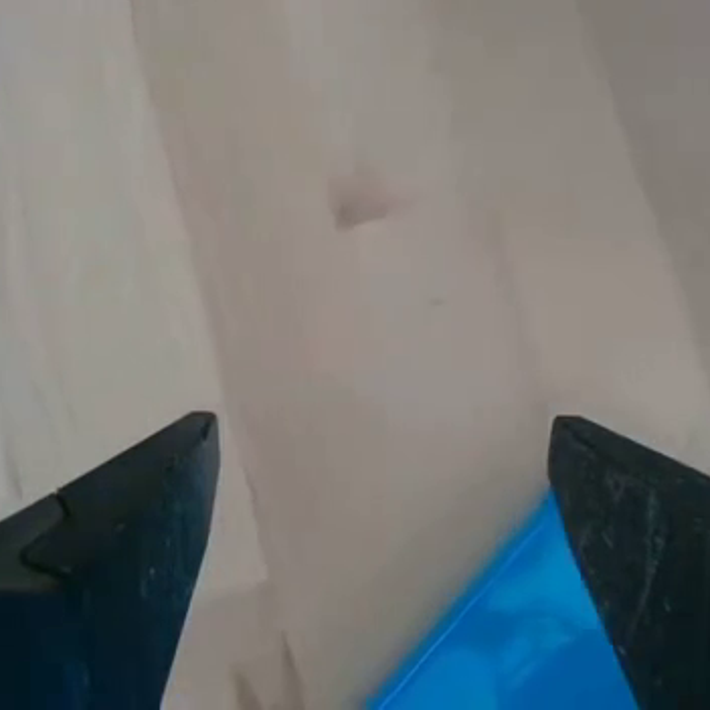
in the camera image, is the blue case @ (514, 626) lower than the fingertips Yes.
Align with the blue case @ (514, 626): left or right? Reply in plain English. Relative to my fingers, the blue case @ (514, 626) is on my right.
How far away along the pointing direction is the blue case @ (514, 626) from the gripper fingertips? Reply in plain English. The axial distance from the jaws to the blue case @ (514, 626) is 4.3 cm.
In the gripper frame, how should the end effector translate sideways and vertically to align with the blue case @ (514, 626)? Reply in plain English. In the end effector's frame, pointing the fingers straight at the blue case @ (514, 626) calls for a shift of 4.1 cm right and 7.7 cm down.
